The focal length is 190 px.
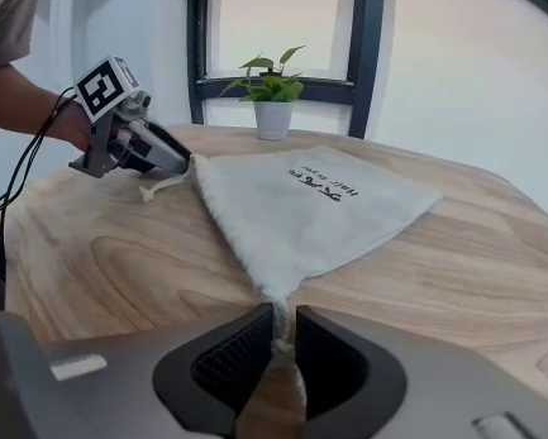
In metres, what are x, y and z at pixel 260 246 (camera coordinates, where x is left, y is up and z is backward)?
(0.011, -0.020, -0.144)

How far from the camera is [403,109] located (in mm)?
700

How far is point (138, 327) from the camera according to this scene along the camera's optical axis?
115 mm

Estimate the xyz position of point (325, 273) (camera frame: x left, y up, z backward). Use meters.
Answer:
(-0.037, -0.039, -0.132)

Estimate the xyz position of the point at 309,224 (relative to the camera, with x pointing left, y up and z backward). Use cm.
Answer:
(-2.9, -0.4, -15.7)

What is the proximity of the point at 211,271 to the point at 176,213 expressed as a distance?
9.7 cm

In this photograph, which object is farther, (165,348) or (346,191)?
(346,191)

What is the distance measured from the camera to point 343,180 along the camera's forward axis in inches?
8.74

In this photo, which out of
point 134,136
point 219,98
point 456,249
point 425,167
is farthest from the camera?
point 219,98

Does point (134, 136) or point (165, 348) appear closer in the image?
point (165, 348)

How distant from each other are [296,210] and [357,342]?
0.395 ft

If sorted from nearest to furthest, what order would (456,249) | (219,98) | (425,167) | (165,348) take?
1. (165,348)
2. (456,249)
3. (425,167)
4. (219,98)

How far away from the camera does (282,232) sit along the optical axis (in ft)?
0.500

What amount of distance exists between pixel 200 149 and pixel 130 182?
18.6cm

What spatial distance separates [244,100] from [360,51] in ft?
2.021

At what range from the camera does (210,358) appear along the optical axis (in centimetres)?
6.3

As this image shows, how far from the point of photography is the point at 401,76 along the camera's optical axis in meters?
0.625

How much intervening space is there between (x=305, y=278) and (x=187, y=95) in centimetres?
120.2

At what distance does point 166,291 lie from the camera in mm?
123

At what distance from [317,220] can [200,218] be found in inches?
4.57

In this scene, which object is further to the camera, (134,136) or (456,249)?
(134,136)

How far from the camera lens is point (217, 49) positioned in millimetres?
830

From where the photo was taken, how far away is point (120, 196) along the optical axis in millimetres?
232
